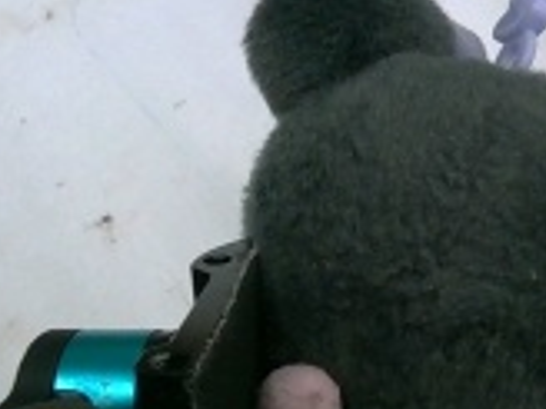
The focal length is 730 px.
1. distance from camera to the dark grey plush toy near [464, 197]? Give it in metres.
approximately 0.07 m
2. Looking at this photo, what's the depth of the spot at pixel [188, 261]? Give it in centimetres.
approximately 27 cm
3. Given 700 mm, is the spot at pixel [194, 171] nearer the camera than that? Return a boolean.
true
